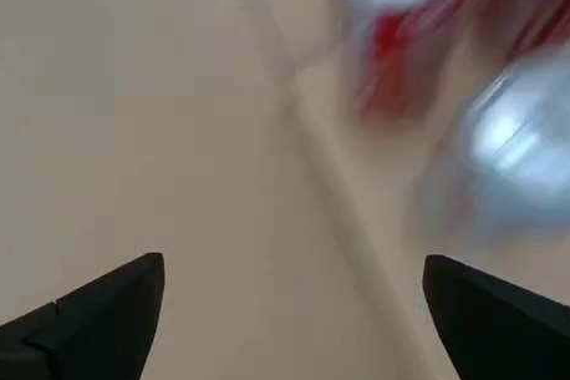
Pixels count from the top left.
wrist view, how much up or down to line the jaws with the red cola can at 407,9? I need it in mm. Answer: Go 72 mm up.
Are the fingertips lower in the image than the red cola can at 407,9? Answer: Yes.
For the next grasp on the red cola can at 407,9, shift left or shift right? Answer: I'd say right.
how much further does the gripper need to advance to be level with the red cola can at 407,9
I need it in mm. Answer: Still 89 mm.
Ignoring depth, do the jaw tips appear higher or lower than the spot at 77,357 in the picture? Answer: The jaw tips are higher in the picture.
